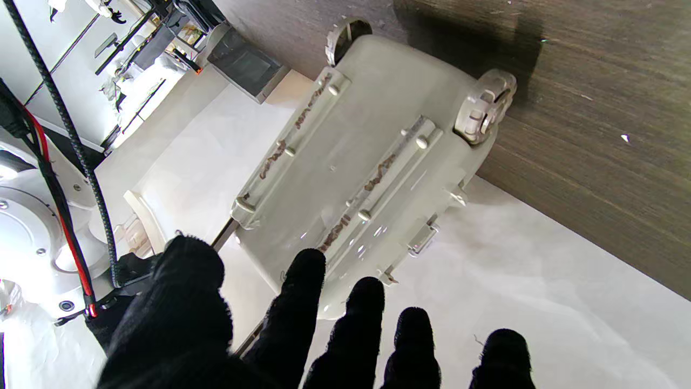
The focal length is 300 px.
the surface at (479, 69) vs the surface at (625, 343) nearer = surface at (479, 69)
camera depth of the surface at (457, 343) (metres) = 0.390
the surface at (641, 365) depth estimate (metres) = 0.312
farther of the surface at (603, 366) and the surface at (345, 120) = surface at (603, 366)
estimated depth of the surface at (655, 339) (metres) = 0.315
